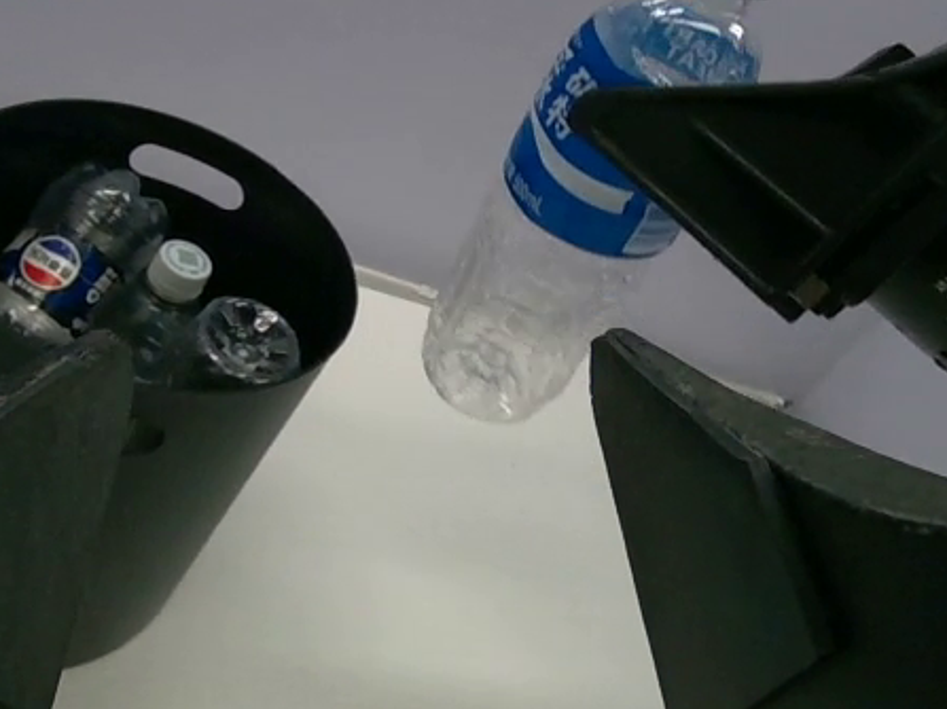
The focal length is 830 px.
* **the dark navy label near column 56, row 269 end-to-end length (cm):** 5.2
* **true width of the dark navy label near column 56, row 269 (cm):** 3.5
* **the bin near column 276, row 252 to the blue-labelled bottle near column 564, row 242 dist (cm):** 21.8
